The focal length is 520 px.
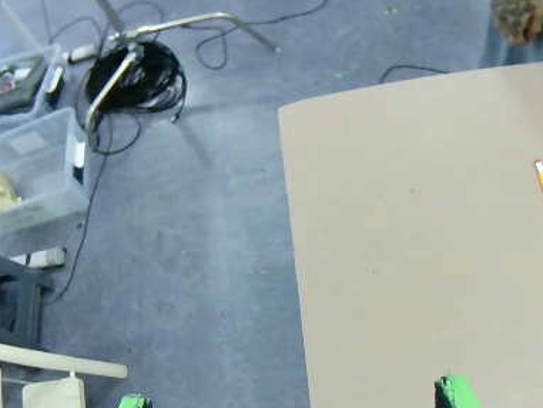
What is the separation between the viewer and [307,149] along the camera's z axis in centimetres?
57.1

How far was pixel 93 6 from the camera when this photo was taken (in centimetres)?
235.7

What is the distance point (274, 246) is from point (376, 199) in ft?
3.243

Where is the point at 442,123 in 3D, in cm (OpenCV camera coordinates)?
(18.8, -9.1, 54.6)

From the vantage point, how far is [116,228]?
5.472 feet

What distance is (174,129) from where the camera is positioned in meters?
1.802

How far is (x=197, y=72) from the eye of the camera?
1901mm

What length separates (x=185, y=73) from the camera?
1.916 meters

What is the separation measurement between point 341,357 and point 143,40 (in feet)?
6.233

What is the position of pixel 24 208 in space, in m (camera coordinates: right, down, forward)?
(-0.865, 0.003, 1.678)

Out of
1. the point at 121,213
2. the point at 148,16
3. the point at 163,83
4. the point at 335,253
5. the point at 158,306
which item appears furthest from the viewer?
the point at 148,16

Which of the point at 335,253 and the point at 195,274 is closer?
the point at 335,253

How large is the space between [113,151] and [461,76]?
1495mm

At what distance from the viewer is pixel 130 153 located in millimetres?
1804

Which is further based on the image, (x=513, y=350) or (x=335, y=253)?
(x=335, y=253)

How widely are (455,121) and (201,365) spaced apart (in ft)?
3.531

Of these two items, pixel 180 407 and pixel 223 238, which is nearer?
pixel 180 407

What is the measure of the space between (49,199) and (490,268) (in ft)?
5.037

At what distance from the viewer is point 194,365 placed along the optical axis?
1.387 m

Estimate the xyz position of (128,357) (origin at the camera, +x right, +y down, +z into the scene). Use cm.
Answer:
(-42.4, 44.8, 144.3)

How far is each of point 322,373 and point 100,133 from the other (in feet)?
5.422

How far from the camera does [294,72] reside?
1777mm

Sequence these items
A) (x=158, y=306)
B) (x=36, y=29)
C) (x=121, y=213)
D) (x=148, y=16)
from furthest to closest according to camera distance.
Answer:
(x=36, y=29)
(x=148, y=16)
(x=121, y=213)
(x=158, y=306)
